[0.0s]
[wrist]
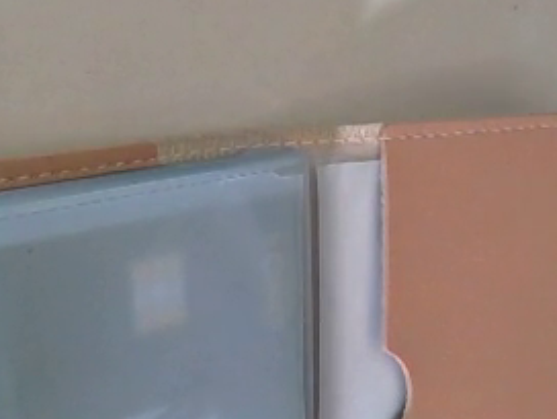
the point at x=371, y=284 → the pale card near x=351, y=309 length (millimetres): 6
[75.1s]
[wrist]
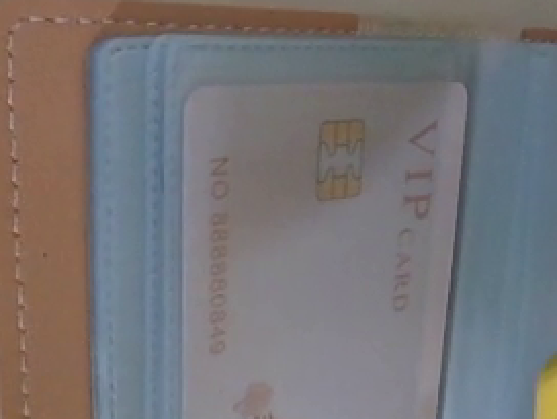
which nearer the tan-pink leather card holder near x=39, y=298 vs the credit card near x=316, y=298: tan-pink leather card holder
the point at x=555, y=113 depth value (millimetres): 153
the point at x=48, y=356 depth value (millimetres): 98
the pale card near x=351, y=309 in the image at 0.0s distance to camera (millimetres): 143
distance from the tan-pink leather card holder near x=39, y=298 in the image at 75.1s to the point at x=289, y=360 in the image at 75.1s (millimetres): 39
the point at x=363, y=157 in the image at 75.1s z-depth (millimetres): 120
